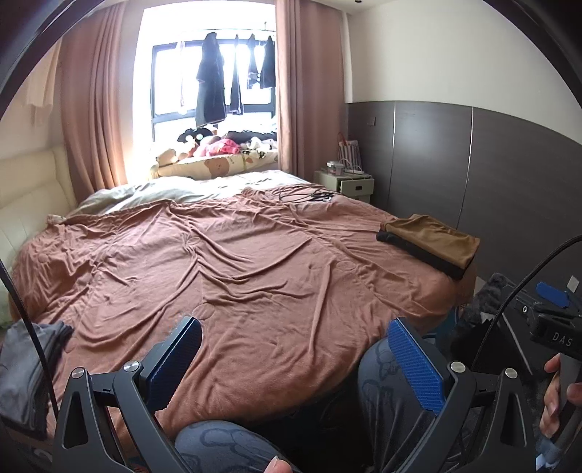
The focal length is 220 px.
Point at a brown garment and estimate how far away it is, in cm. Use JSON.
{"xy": [455, 247], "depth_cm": 58.0}
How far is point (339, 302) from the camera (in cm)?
47.7
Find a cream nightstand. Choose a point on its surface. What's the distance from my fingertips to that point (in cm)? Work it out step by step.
Where the fingertips would meet: at (290, 311), depth ≈ 13.1 cm
Cream nightstand: at (356, 186), depth ≈ 180.4 cm
Ahead = object depth - fingertip depth = 180.4 - 13.1 = 167.3 cm
Right of the fingertips ≈ 55.9 cm
Down from the fingertips ≈ -60.7 cm
Distance = √(ahead² + right² + down²) = √(167.3² + 55.9² + (-60.7)²) = 186.5 cm
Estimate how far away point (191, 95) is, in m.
1.651
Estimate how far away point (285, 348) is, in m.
0.380
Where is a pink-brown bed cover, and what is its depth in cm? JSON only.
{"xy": [290, 289], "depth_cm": 52.1}
